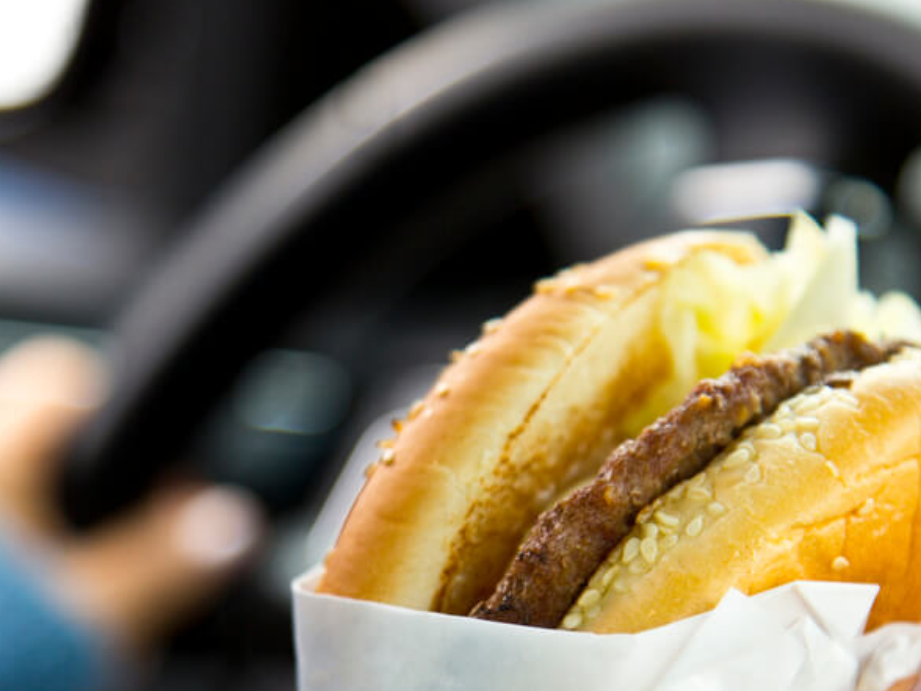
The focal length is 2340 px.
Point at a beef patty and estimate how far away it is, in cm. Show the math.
Position in the image: (660, 470)
Edges: (475, 616), (857, 332)
Span in the image = √((857 - 475)² + (616 - 332)²) = 476 px
Actual span ≈ 6.3 cm
Depth = focal length · actual span / span in the image = 2340 · 6.3 / 476 = 31.0 cm
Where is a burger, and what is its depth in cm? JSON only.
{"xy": [729, 453], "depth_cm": 31.4}
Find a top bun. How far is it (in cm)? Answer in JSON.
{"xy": [881, 503], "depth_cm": 31.6}
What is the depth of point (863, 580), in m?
0.320
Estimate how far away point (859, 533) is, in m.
0.315
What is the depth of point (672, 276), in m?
0.332
